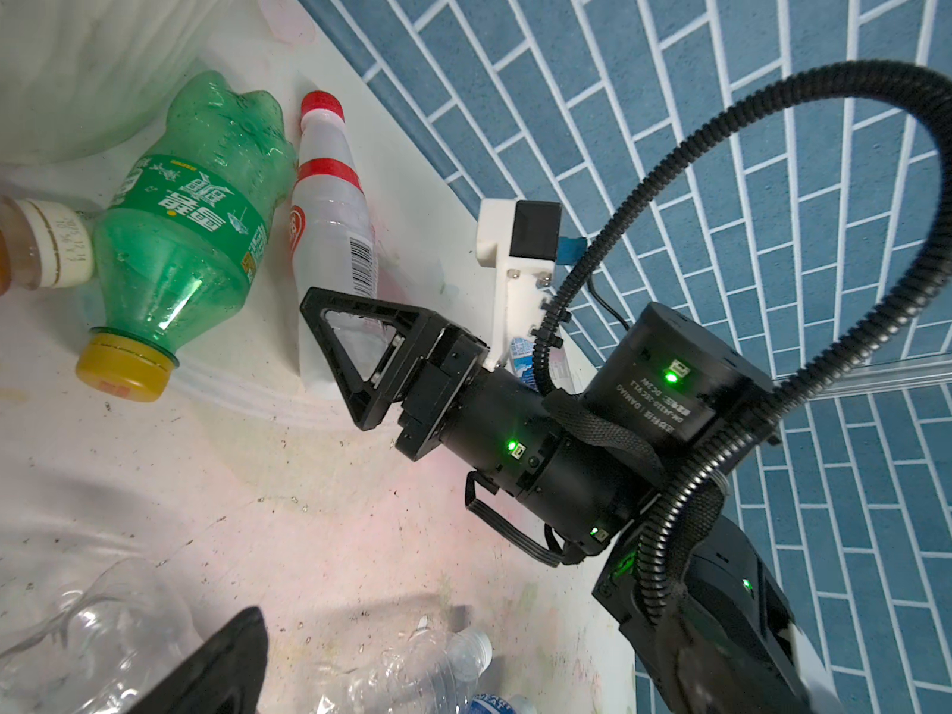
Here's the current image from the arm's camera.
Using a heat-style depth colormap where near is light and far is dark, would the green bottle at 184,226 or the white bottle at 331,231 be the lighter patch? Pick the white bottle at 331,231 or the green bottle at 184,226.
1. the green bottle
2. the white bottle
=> 1. the green bottle
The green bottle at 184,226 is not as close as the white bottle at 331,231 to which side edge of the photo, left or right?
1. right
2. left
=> 1. right
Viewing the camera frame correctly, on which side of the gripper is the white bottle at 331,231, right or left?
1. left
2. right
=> 1. left
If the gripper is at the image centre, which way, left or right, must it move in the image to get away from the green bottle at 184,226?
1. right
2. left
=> 1. right
